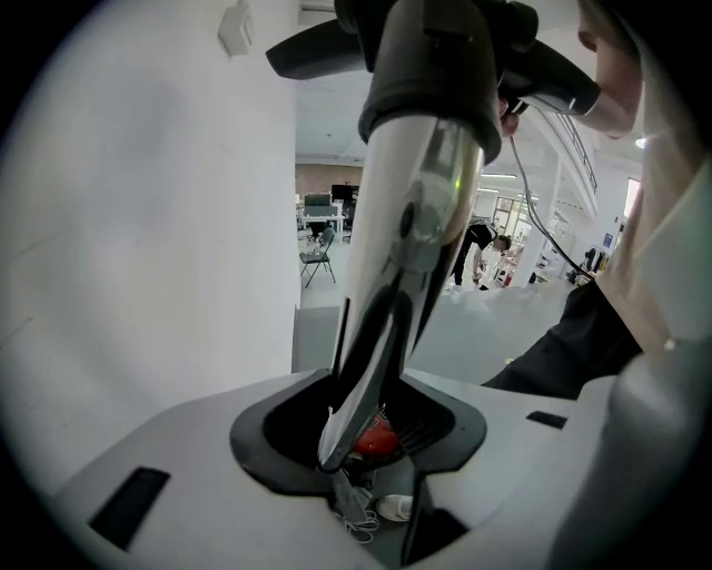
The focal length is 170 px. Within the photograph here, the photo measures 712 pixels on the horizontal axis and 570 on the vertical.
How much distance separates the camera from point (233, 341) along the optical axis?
303 millimetres

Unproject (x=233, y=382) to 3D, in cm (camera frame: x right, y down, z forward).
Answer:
(-24.5, 19.3, 26.4)

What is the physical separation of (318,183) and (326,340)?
214.67 inches

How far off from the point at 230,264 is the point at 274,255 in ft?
1.600

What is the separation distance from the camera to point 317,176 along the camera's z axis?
4911 mm

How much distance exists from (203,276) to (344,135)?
457.5 cm

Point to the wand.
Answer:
(415, 244)

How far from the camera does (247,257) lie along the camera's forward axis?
0.432 m

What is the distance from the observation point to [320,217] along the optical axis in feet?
11.993

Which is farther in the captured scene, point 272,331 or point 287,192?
point 287,192

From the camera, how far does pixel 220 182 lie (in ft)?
0.834

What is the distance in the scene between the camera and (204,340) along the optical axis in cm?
20.4

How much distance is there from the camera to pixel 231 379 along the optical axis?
263mm

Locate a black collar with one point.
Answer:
[429, 67]

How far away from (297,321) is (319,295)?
88.4 centimetres

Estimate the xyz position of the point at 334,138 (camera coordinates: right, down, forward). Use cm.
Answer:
(-53.1, -363.7, 333.4)

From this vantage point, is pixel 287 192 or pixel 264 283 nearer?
pixel 264 283

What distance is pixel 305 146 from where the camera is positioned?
3.762 m

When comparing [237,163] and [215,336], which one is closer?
[215,336]
